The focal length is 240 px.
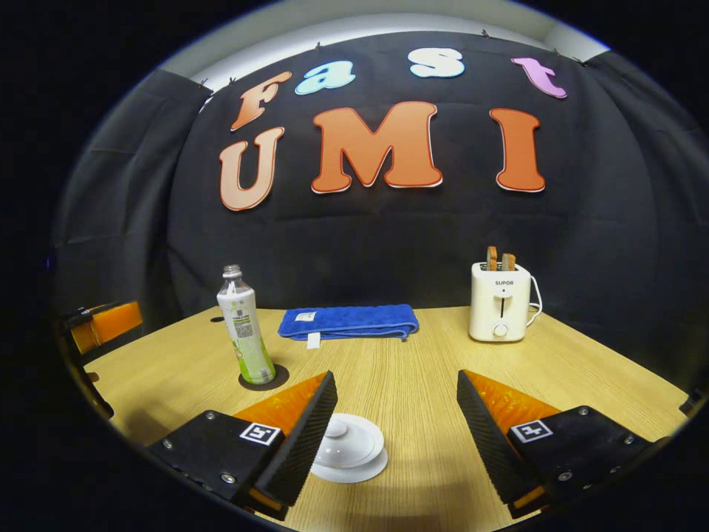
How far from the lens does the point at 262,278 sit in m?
0.778

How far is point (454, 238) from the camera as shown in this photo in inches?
24.21

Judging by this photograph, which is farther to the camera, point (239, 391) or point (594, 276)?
point (594, 276)

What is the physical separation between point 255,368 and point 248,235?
0.566 meters

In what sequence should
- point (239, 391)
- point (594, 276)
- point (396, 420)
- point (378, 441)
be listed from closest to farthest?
point (378, 441)
point (396, 420)
point (239, 391)
point (594, 276)

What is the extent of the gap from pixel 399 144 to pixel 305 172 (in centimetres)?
29.7

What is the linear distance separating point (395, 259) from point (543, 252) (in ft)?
1.513

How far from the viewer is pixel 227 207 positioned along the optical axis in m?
0.758

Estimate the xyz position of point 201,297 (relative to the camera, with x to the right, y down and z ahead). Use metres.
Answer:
(-0.671, 0.143, 0.861)

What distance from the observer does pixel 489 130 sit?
0.508m

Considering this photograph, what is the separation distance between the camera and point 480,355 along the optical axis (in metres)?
0.373

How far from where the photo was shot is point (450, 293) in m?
0.650

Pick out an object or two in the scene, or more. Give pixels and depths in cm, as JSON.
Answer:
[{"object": "white toaster", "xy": [501, 301], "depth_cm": 39.3}, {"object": "bottle", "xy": [244, 328], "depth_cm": 31.4}, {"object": "wooden table", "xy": [399, 355], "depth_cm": 42.9}, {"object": "white teacup", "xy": [349, 447], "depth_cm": 14.0}, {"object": "folded blue towel", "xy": [346, 322], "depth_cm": 56.6}]

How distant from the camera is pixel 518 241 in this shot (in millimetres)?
565

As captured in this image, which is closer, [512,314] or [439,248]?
[512,314]

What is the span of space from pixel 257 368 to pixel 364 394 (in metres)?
0.174

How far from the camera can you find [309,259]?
2.383 feet

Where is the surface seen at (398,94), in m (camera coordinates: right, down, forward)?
(0.107, -0.623, 0.557)
